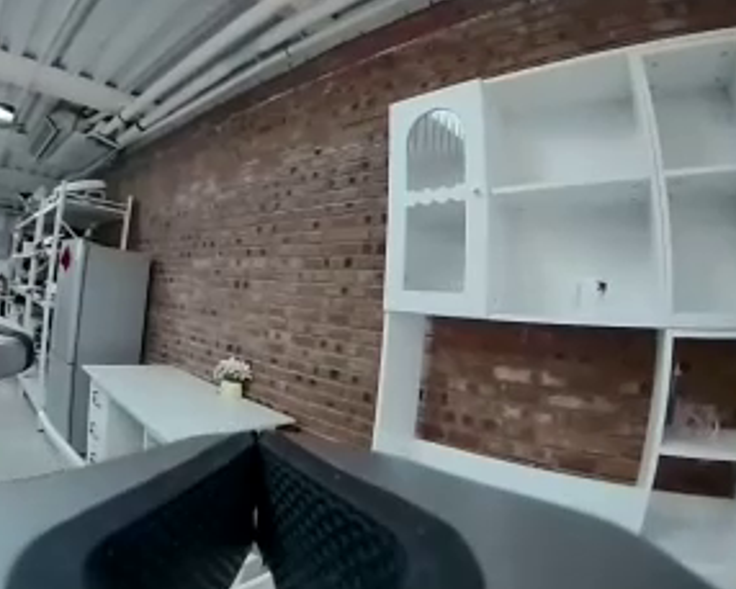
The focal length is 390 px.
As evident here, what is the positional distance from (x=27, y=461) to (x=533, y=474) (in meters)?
2.77

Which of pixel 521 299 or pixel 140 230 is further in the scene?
pixel 140 230

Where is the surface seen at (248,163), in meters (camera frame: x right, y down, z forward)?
(-0.656, -0.744, 2.046)

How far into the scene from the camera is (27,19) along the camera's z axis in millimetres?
1488

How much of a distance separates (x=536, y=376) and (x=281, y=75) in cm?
190.0

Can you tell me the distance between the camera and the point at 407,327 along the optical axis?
4.192 feet

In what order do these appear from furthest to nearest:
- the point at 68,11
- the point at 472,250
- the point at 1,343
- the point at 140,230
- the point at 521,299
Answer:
the point at 140,230
the point at 68,11
the point at 521,299
the point at 472,250
the point at 1,343

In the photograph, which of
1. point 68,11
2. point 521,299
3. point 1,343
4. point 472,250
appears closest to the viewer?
point 1,343

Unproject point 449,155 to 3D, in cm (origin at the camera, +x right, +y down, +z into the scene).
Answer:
(23.8, -38.1, 107.7)

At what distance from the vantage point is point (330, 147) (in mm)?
1726

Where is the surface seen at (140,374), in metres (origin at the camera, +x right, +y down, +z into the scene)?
(-1.281, 0.497, 1.990)

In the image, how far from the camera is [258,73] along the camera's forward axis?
194.1 cm

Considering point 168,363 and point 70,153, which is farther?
point 70,153

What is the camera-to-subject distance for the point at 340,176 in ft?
5.51

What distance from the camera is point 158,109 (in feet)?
7.29

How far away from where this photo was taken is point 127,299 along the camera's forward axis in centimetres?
237.6

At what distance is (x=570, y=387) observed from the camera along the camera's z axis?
1.17 m

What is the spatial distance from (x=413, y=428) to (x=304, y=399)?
0.56 meters

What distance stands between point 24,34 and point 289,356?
2.80 meters

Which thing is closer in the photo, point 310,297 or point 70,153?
point 310,297

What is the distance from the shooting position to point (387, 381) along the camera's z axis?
118.5 centimetres

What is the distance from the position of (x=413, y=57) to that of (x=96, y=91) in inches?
99.81

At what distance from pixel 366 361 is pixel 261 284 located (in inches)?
28.28
